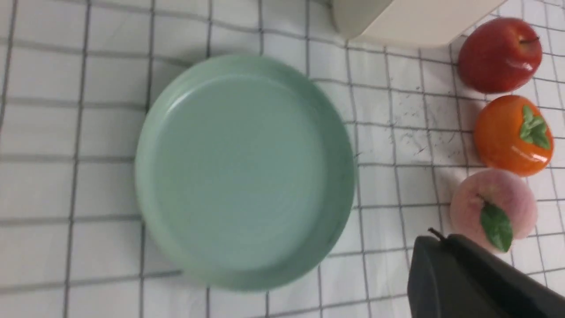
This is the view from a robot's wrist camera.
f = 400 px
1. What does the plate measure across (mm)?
183 mm
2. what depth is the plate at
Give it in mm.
328 mm
